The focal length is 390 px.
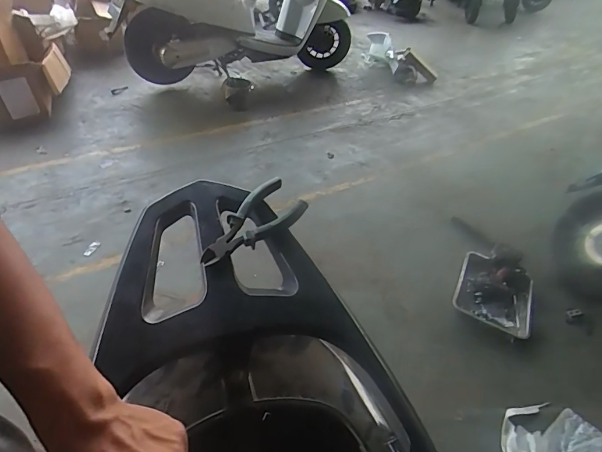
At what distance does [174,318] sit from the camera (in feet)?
1.373

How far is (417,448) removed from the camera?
428 mm

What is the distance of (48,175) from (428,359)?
193.4 cm

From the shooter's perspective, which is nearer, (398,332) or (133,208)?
(398,332)

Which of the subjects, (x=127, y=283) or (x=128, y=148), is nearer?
(x=127, y=283)

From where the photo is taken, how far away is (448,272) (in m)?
1.613

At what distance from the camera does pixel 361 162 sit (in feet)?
7.616

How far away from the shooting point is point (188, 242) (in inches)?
60.92

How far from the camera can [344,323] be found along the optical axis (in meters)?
0.449

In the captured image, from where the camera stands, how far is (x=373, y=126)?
8.706 feet

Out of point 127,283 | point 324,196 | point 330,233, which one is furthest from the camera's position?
point 324,196

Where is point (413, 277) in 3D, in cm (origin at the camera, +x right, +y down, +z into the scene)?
(46.5, 21.4, 161.9)

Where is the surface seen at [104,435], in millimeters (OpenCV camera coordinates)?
(-147, 157, 291)

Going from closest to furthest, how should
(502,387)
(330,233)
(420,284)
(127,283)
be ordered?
(127,283)
(502,387)
(420,284)
(330,233)

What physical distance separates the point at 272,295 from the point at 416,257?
53.17 inches

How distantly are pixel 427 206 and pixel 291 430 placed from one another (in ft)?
5.677

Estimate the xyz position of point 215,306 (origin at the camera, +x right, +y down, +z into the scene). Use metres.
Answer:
(-0.095, 0.089, 0.434)

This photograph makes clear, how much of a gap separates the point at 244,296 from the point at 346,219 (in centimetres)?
145.7

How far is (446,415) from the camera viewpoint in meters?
1.233

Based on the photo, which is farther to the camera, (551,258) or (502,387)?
(551,258)

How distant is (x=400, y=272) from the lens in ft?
5.374

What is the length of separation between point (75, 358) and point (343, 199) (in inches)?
70.50

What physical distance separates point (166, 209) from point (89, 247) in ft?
4.310
